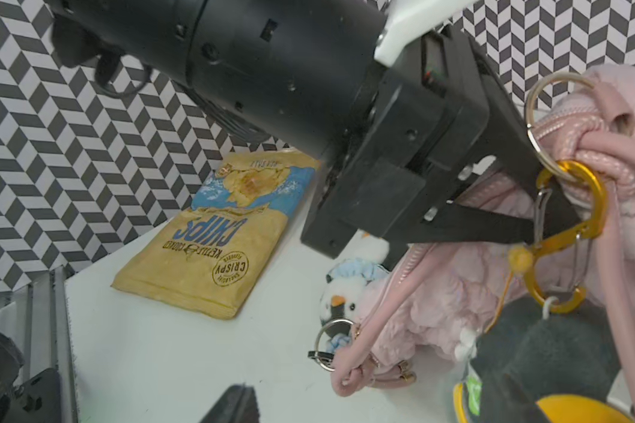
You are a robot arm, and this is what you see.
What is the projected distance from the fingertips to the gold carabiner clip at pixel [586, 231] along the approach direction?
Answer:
6.0cm.
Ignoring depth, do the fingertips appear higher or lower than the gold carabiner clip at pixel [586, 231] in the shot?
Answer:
Lower.
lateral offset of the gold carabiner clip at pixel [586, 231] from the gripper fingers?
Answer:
Right 8.8cm.
